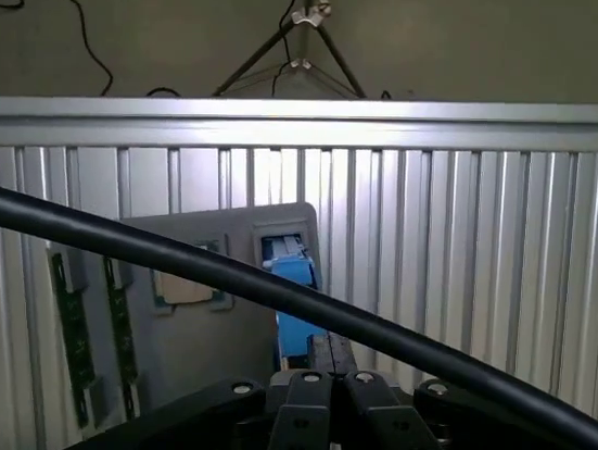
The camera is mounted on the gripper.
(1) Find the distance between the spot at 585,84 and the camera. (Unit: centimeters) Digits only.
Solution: 122.4
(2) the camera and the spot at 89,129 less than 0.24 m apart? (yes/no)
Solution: No
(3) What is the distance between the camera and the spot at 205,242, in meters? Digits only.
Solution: 0.321
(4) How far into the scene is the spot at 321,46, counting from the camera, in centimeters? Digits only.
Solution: 110.1
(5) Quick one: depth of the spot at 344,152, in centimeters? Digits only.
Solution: 34.0
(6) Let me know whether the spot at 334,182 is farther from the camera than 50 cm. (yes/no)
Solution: No
